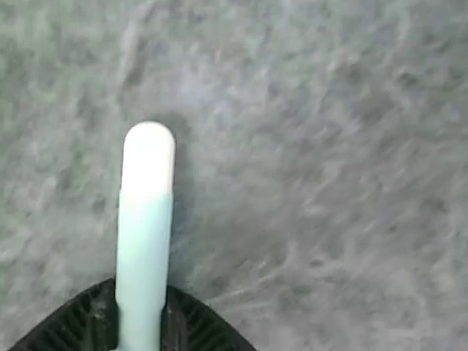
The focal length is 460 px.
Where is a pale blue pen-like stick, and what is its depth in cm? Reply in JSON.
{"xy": [147, 158], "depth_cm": 10.0}
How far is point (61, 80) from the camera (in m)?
0.100
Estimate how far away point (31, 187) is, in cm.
10.9
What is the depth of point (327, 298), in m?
0.120
